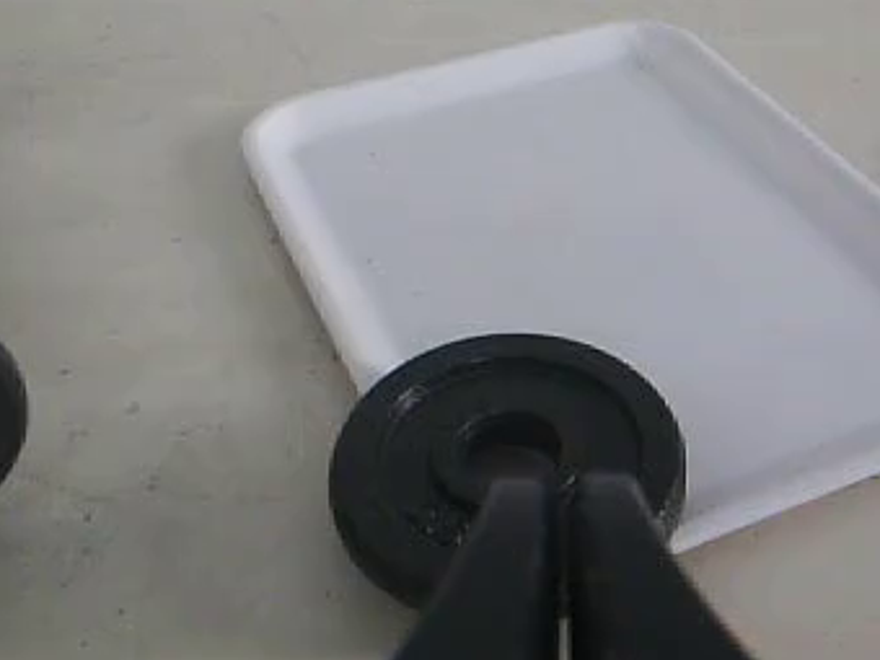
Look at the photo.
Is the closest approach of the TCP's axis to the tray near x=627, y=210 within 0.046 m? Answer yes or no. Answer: No
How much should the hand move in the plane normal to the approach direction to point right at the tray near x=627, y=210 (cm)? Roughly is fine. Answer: 3 right and 9 down
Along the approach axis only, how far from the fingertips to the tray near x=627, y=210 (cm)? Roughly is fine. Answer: 34
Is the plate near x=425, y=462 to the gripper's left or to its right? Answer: left
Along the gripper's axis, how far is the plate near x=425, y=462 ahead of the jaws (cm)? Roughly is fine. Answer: 19
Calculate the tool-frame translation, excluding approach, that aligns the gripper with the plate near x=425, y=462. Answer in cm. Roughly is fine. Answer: 4 left and 10 down
